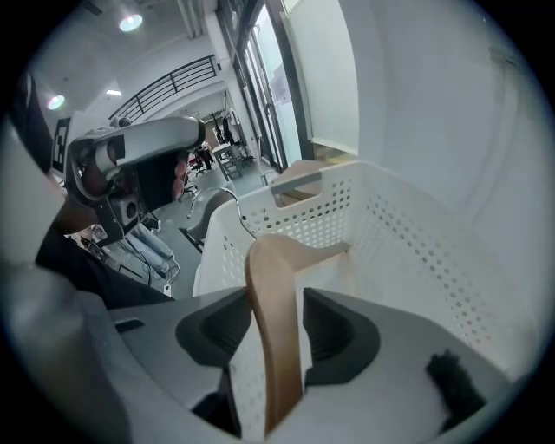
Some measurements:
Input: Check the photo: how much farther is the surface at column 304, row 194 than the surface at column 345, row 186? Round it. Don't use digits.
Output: twenty-nine centimetres
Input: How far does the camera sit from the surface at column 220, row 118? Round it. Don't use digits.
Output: three hundred twenty-seven centimetres
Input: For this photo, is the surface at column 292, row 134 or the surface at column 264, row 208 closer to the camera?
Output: the surface at column 264, row 208
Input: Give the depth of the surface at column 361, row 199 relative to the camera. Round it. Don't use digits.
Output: twenty-three centimetres
